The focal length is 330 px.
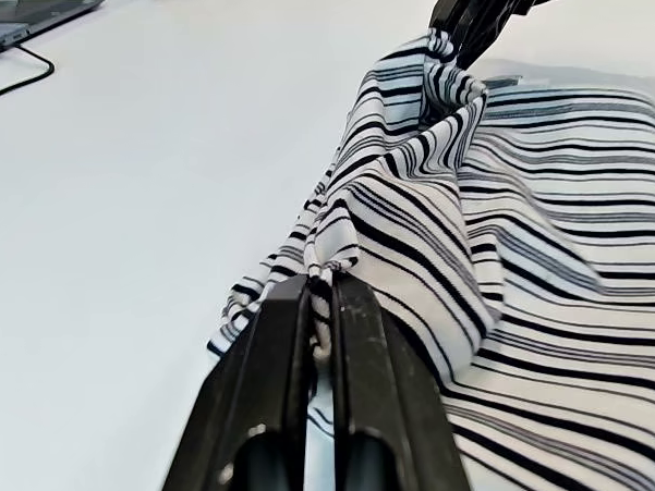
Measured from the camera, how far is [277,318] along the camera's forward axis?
6.9cm

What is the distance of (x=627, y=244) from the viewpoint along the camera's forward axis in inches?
5.66

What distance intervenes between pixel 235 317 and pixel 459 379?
88mm

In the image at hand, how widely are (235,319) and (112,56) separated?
1.345 feet

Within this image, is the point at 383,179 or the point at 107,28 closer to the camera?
the point at 383,179

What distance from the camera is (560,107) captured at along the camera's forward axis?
0.706 feet

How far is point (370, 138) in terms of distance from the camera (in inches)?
5.82

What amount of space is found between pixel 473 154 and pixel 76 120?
1.021 feet

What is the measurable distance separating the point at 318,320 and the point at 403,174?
0.079 meters

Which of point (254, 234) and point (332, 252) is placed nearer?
point (332, 252)

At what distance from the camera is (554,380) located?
106 mm

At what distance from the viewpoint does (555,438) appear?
92mm

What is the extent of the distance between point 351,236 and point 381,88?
0.351 feet

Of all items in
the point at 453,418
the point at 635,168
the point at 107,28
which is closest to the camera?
the point at 453,418

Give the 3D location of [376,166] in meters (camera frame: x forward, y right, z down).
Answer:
(0.130, 0.019, -0.031)

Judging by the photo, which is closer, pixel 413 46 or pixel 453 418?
pixel 453 418

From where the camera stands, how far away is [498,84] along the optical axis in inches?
9.36

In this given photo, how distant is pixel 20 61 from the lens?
1.345 ft

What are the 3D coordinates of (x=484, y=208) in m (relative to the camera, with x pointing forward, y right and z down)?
(0.156, 0.074, -0.017)

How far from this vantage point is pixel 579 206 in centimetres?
16.1

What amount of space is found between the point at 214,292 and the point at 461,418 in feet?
0.370

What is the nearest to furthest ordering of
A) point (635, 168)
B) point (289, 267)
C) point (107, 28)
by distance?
point (289, 267) → point (635, 168) → point (107, 28)

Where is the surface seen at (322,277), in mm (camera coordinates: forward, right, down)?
(92, -2, 9)
